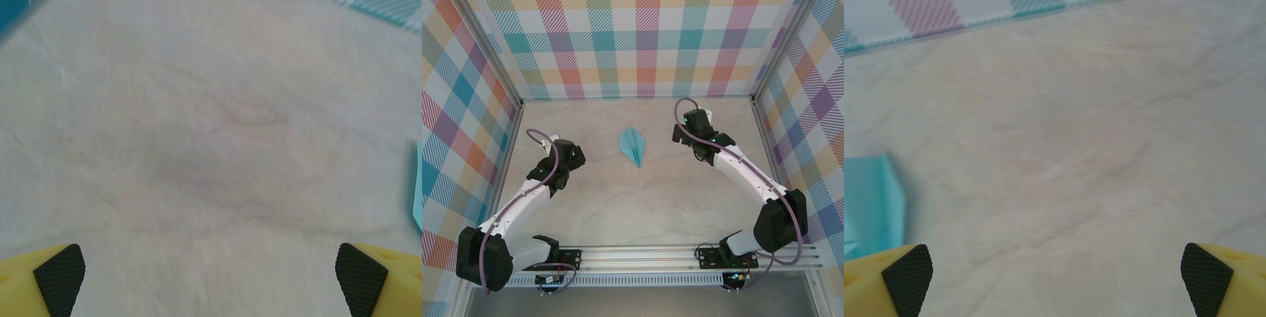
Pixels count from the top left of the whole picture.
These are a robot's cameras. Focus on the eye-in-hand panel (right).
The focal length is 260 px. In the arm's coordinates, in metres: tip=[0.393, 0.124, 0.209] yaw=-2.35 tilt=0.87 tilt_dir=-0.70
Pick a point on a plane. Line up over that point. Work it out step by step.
Plane: at (870, 198)
Going straight down, the gripper lands at: (1072, 266)
Gap right in the picture ≈ -0.235 m
Gap up in the picture ≈ 0.074 m
Picture right, in the arm's axes = (cos(yaw), sin(yaw)) = (cos(-2.35), sin(-2.35)) = (-0.703, -0.711)
Picture up, in the arm's axes = (-sin(yaw), cos(yaw)) = (0.711, -0.703)
Move = gap right * picture right + gap up * picture up = -0.235 * (-0.703, -0.711) + 0.074 * (0.711, -0.703) = (0.218, 0.115) m
Target = tip + move = (0.393, 0.124) + (0.218, 0.115) = (0.611, 0.239) m
Length of the move = sqrt(0.218^2 + 0.115^2) = 0.246 m
Lined up to begin with (within 0.02 m)? 0.246 >= 0.02, so no
